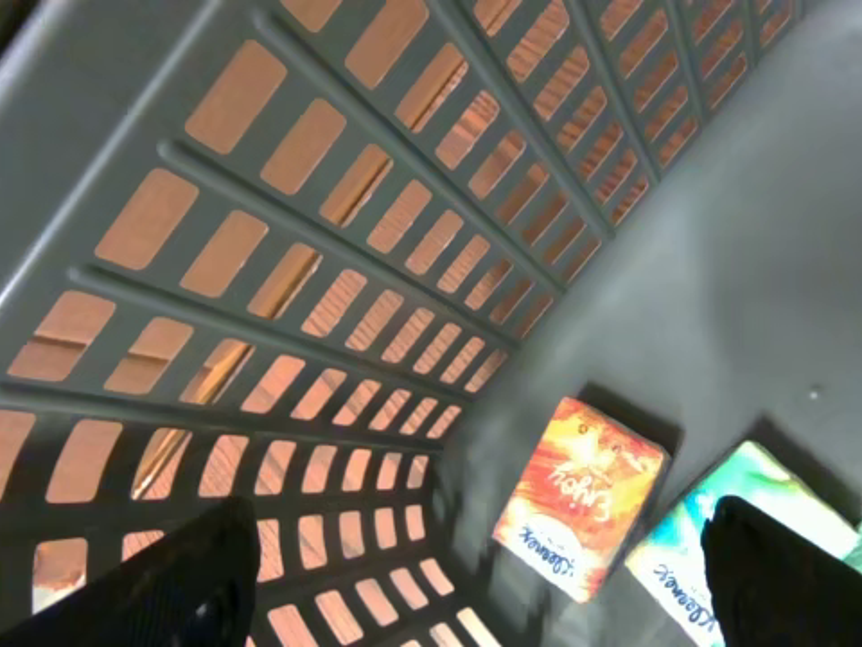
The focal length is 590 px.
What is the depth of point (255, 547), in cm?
9.9
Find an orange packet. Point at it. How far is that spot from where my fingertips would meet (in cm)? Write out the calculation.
Where the fingertips would meet: at (470, 530), depth ≈ 9.5 cm
Orange packet: at (573, 505), depth ≈ 25.3 cm
Forward = object depth - fingertip depth = 25.3 - 9.5 = 15.8 cm
Right of the fingertips ≈ 4.3 cm
Down from the fingertips ≈ 4.5 cm
Distance = sqrt(forward^2 + right^2 + down^2) = sqrt(15.8^2 + 4.3^2 + 4.5^2) = 17.0 cm
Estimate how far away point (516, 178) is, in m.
0.218
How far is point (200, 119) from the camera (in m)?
0.131
